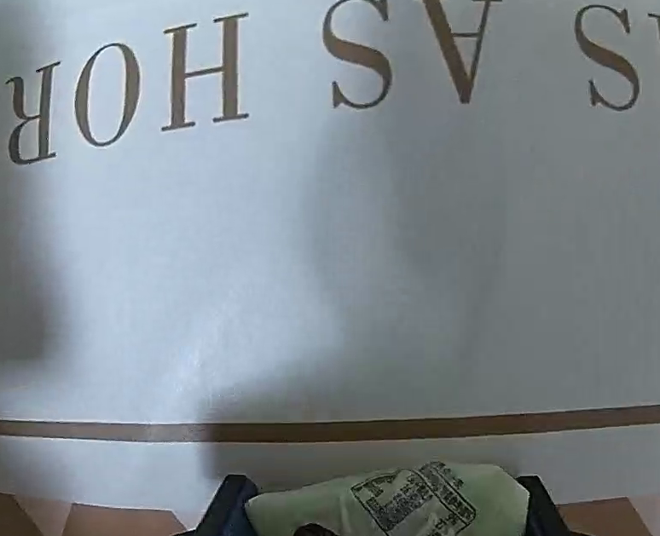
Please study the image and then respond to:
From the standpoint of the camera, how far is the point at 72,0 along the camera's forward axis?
0.911 ft

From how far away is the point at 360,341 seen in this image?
261mm

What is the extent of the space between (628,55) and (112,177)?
289mm

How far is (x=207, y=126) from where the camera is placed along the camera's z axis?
10.53 inches

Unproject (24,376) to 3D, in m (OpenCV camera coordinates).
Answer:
(-0.194, 0.060, 0.287)

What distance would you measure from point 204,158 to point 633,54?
9.35 inches

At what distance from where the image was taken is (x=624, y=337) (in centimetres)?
24.3

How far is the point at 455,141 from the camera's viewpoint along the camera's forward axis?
0.25 metres

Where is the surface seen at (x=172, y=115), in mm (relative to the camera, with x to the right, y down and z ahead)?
(-85, -84, 270)

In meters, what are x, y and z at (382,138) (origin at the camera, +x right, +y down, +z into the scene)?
(0.025, -0.065, 0.257)

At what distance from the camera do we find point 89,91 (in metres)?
0.28

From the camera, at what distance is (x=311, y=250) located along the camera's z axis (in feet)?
0.86

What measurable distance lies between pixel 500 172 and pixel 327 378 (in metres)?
0.14

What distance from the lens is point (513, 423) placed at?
25.1 cm

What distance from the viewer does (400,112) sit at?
25.5 centimetres

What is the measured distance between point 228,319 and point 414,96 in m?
0.15

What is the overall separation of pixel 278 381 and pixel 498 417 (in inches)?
4.55

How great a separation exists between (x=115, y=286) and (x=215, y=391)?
0.08 m
